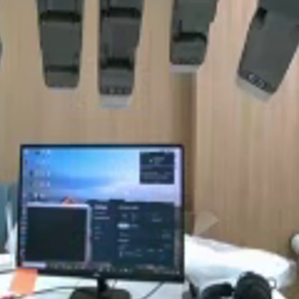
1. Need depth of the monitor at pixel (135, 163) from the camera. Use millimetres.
1089 millimetres.
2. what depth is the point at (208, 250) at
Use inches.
46.3 inches.
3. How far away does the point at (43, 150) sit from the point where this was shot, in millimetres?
1104 millimetres.
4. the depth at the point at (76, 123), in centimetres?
277.2 centimetres.
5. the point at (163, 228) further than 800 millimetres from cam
Yep.
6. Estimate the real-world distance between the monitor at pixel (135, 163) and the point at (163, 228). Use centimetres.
17.4 centimetres.
